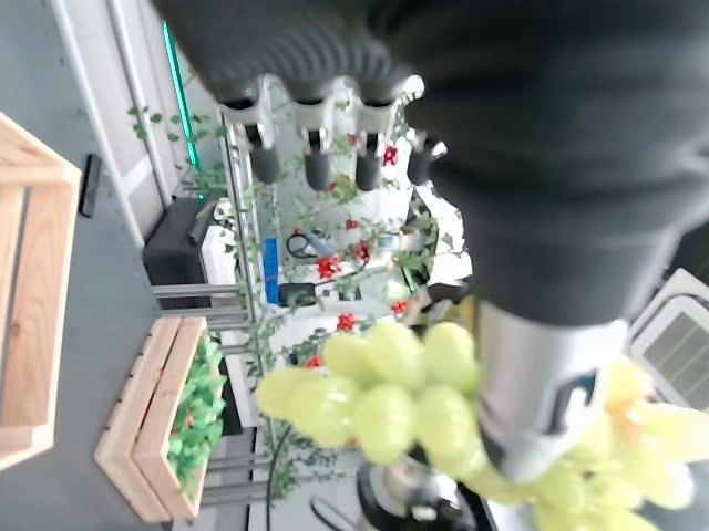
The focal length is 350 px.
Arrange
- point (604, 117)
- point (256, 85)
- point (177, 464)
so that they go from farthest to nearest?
point (177, 464) → point (256, 85) → point (604, 117)

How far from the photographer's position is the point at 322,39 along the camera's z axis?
73 mm

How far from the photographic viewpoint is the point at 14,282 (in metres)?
0.44

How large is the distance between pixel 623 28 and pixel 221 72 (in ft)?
0.26

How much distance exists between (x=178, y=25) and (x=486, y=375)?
0.11m

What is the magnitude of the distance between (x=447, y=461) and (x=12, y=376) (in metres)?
0.53

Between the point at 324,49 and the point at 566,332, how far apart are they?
8.0 centimetres

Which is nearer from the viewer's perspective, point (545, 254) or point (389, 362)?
point (545, 254)

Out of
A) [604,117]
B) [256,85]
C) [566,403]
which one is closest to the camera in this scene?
[604,117]

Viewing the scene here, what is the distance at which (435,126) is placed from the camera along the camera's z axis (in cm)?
6.8

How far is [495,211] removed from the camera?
0.07 metres

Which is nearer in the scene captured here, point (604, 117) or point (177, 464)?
point (604, 117)

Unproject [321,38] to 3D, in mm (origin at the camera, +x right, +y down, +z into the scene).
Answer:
(-8, -52, 73)

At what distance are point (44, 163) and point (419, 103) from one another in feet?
1.78

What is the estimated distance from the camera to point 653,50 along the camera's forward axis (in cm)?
4.5

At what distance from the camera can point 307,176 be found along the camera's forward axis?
0.18 meters

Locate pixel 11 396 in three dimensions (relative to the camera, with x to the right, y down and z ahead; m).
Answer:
(-0.411, 0.133, 0.402)

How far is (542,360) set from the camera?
3.06 inches

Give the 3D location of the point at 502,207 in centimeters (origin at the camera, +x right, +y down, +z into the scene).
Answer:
(2.6, -1.4, 6.4)

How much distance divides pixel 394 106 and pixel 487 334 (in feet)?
0.34

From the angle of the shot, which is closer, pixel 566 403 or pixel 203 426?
pixel 566 403

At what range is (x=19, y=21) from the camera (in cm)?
48.3

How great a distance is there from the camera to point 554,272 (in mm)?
66
